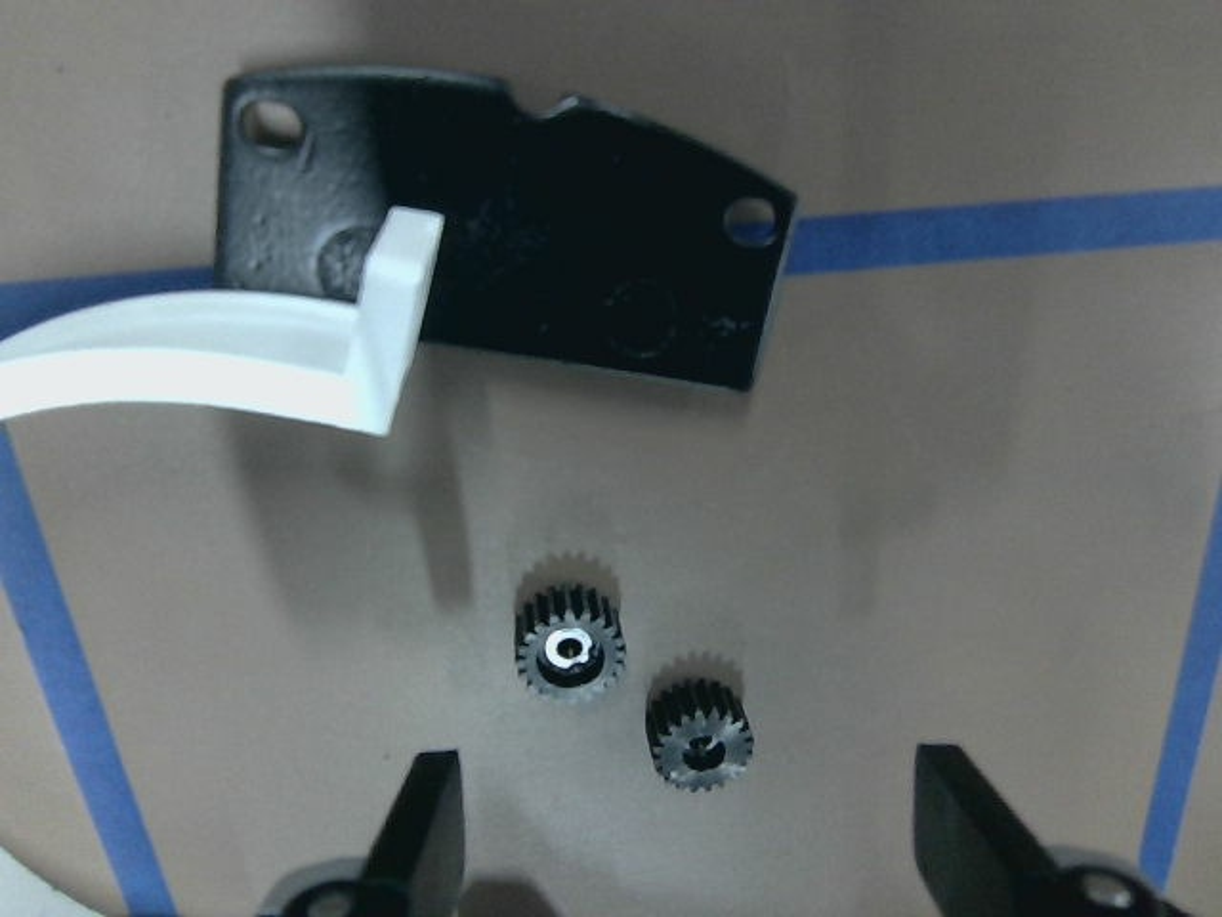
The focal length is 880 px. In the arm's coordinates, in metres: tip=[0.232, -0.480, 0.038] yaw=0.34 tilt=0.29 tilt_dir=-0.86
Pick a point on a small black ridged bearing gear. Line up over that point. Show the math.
Small black ridged bearing gear: pixel (566, 635)
Going straight down, the gripper lands at: (651, 649)
Offset right in the picture ≈ -0.019 m
Offset up in the picture ≈ 0.010 m
Picture right, in the arm's axes = (cos(yaw), sin(yaw)) = (cos(0.34), sin(0.34)) = (0.943, 0.333)
Picture up, in the arm's axes = (-sin(yaw), cos(yaw)) = (-0.333, 0.943)
Move = offset right · picture right + offset up · picture up = -0.019 · (0.943, 0.333) + 0.010 · (-0.333, 0.943) = (-0.021, 0.003) m
Goal = tip + move = (0.232, -0.480) + (-0.021, 0.003) = (0.211, -0.477) m
Distance to move = √((-0.021)² + 0.003²) = 0.021 m
Already lined up (within 0.02 m)? 0.021 ≥ 0.02, so no
